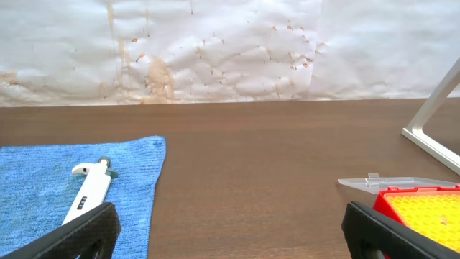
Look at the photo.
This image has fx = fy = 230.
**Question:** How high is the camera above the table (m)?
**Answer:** 0.251

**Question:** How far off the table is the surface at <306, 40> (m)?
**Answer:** 0.152

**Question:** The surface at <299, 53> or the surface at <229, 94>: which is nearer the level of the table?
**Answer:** surface at <229, 94>

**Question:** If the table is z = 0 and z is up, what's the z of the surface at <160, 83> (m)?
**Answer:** 0.053

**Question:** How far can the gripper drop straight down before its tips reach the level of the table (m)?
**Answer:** 0.172

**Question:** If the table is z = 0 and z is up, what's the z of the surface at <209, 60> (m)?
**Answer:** 0.109

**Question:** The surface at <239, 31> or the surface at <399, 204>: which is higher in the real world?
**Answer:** surface at <239, 31>

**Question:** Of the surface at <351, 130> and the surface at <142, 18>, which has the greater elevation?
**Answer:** surface at <142, 18>

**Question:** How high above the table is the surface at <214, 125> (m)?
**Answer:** 0.000

